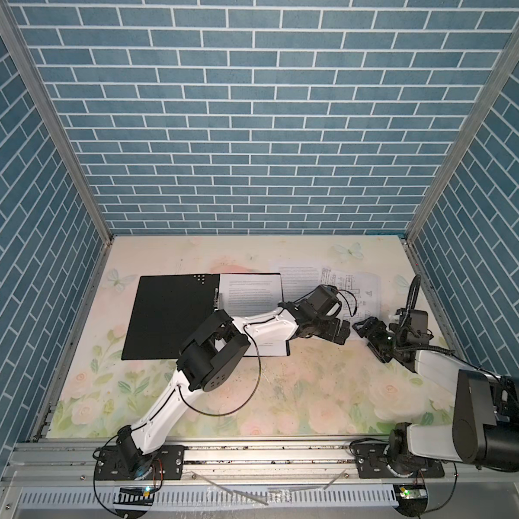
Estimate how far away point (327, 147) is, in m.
0.993
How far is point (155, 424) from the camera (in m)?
0.618
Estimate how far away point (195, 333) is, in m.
0.600
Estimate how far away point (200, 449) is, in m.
0.784
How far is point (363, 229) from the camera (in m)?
1.278
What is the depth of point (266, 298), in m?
1.058
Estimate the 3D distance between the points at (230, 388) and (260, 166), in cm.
68.7
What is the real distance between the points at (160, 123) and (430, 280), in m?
1.066
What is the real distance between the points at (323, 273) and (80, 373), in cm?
82.2
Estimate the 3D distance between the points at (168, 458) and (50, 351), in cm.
46.7
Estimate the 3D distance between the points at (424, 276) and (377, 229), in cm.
24.6
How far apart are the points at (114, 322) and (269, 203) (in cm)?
66.2
